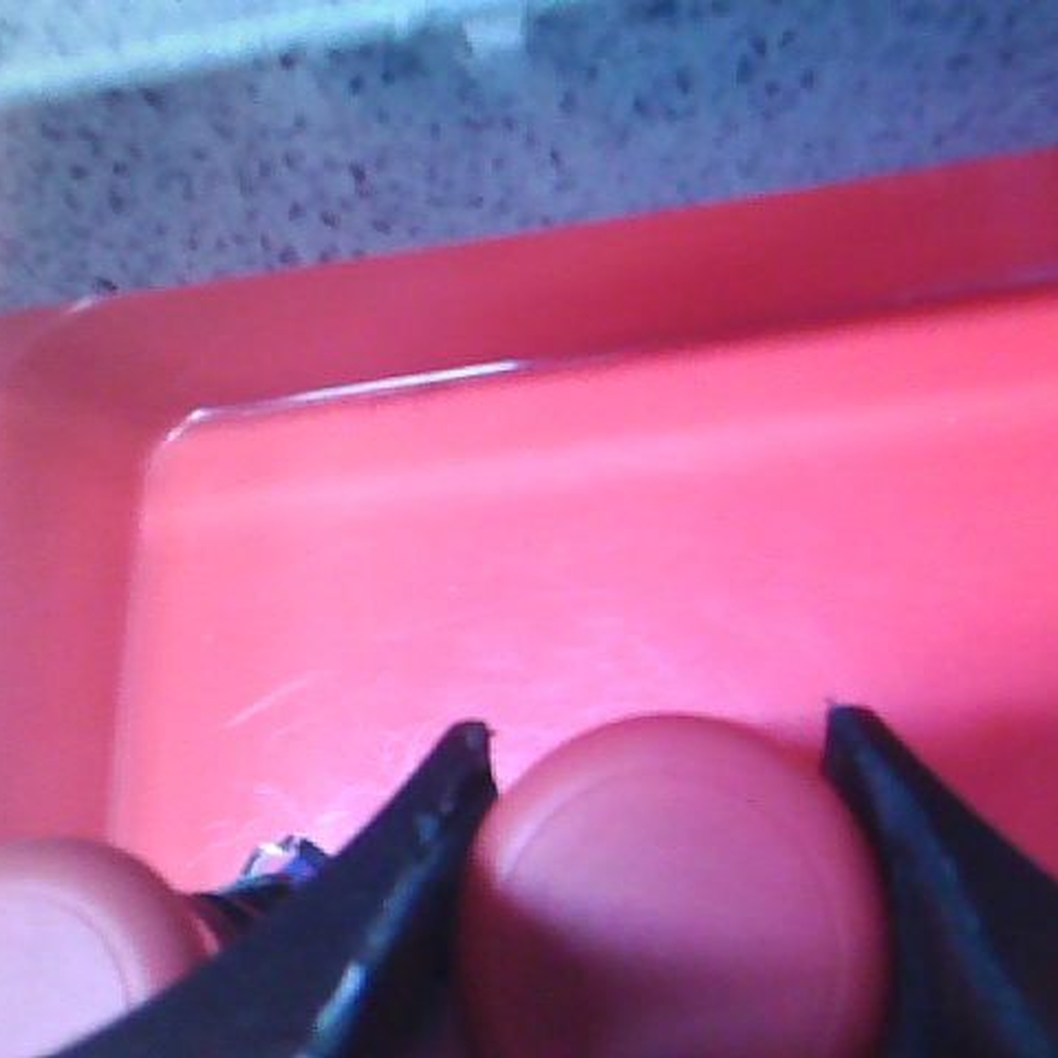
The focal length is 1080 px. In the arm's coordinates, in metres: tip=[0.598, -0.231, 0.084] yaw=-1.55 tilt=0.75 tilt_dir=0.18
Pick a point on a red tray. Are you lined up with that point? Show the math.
Red tray: at (1048, 519)
Going straight down, the gripper lands at: (679, 801)
Gap right in the picture: about 0.053 m
Gap up in the picture: about 0.047 m
Picture right, in the arm's axes = (cos(yaw), sin(yaw)) = (cos(-1.55), sin(-1.55)) = (0.021, -1.000)
Picture up, in the arm's axes = (-sin(yaw), cos(yaw)) = (1.000, 0.021)
Move = gap right * picture right + gap up * picture up = 0.053 * (0.021, -1.000) + 0.047 * (1.000, 0.021) = (0.048, -0.052) m
Goal = tip + move = (0.598, -0.231) + (0.048, -0.052) = (0.646, -0.283) m
Distance to move = sqrt(0.048^2 + (-0.052)^2) = 0.071 m
Lined up (within 0.02 m)? 0.071 >= 0.02, so no
